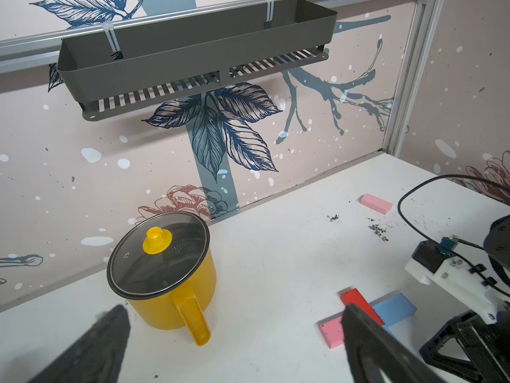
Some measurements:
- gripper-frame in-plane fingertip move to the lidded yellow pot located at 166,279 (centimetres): 9.9 left / 16.6 down
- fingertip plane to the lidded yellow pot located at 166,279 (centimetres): 16.8
